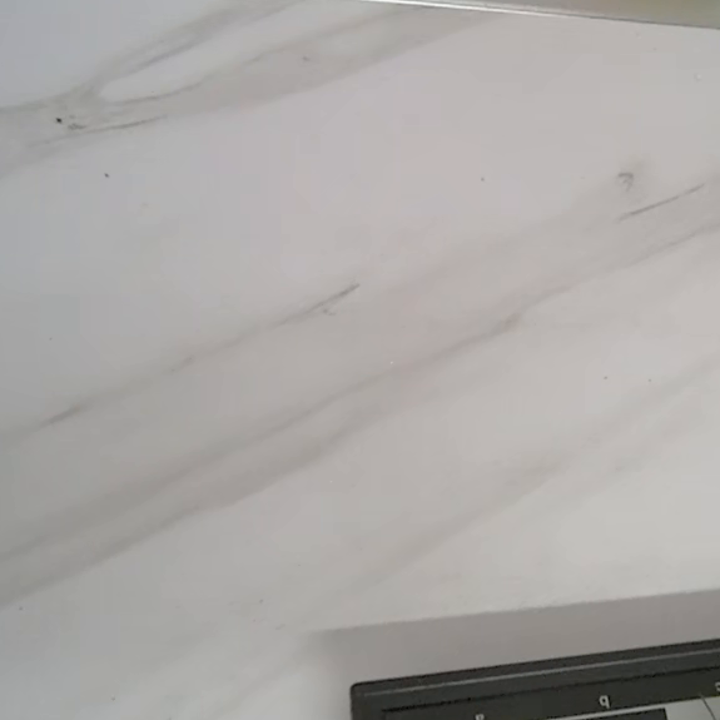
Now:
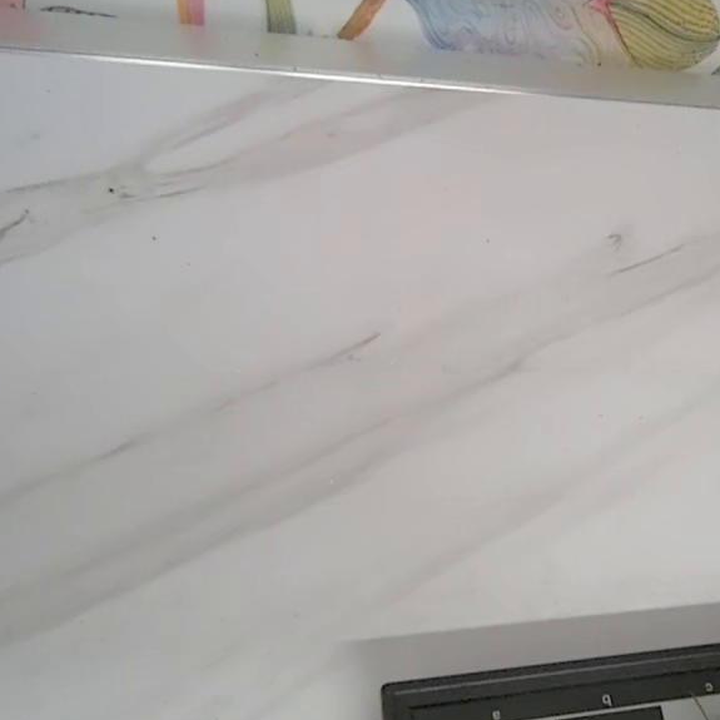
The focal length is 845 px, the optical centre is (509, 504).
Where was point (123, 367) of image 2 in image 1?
[70, 322]
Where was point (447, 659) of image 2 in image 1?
[427, 653]
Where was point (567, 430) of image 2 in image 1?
[568, 393]
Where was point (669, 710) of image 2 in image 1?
[674, 713]
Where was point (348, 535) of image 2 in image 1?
[320, 511]
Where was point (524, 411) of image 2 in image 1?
[519, 372]
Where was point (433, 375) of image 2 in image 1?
[419, 331]
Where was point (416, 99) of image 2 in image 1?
[405, 18]
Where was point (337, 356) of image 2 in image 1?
[311, 309]
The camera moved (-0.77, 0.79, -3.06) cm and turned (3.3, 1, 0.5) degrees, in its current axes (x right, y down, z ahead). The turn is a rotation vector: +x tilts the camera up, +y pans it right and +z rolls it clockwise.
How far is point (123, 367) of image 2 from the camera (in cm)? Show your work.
Same point in image 1: (70, 322)
Lens distortion: small, but non-square pixels can throw off triangulation
Depth by eye ≈ 29.5 cm
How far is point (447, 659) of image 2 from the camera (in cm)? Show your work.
Same point in image 1: (427, 653)
Lens distortion: small, but non-square pixels can throw off triangulation
Depth by eye ≈ 27.9 cm
